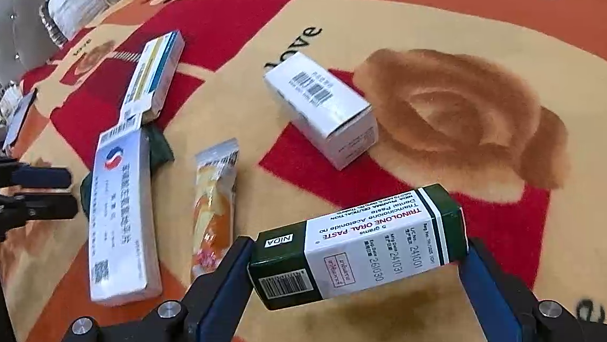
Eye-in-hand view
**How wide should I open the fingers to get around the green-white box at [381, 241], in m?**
0.028

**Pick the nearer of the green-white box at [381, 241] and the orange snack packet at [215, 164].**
green-white box

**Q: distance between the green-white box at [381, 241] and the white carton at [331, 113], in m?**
0.077

